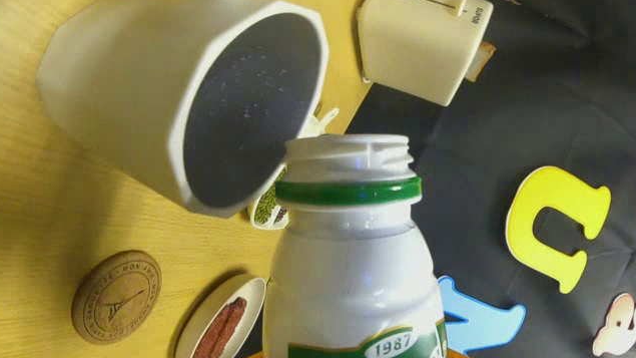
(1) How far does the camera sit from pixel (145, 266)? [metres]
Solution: 0.242 m.
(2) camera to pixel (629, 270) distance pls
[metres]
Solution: 0.620 m.
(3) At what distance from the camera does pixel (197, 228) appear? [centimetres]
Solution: 32.9 cm.
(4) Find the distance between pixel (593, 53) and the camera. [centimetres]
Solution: 73.8 cm.
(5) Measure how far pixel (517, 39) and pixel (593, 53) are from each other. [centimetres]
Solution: 30.7 cm.
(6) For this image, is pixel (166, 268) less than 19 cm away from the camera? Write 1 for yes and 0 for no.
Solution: 0
